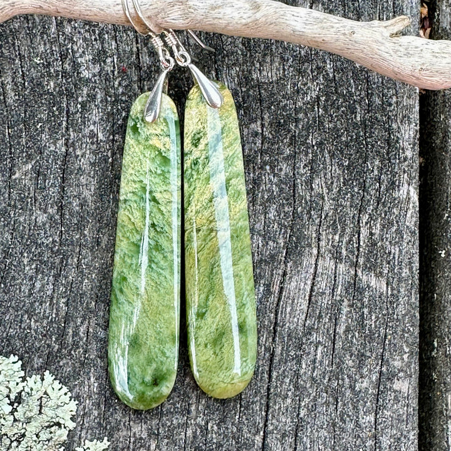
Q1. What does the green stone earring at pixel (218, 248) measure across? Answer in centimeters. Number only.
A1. 0.9

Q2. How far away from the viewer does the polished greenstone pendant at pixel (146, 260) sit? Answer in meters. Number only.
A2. 0.152

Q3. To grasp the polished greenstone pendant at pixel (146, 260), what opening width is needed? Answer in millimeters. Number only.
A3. 9

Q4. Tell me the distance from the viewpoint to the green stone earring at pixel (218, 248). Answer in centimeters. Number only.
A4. 15.3

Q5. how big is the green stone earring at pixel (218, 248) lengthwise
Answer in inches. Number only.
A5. 1.9

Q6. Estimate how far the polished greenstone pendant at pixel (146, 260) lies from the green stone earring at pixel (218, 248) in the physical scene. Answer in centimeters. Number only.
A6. 1.1

